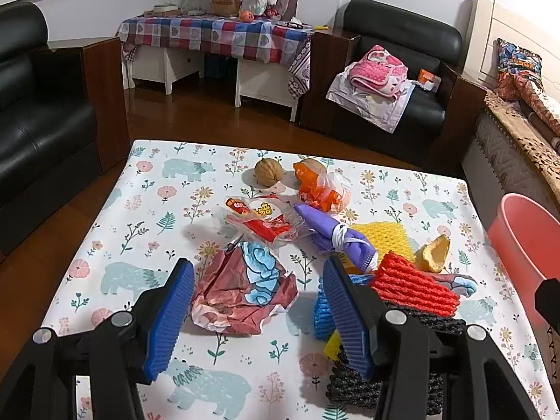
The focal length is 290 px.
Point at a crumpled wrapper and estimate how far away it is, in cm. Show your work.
Pixel: (243, 289)
Opposite edges: (208, 263), (267, 322)
Apparent size = √((267 - 208)² + (322 - 263)²) = 83 px
Actual size ≈ 6.6 cm
Depth = focal length · actual size / apparent size = 290 · 6.6 / 83 = 23.1 cm
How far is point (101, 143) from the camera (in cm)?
99.2
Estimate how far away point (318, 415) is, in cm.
15.7
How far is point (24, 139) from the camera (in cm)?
69.1
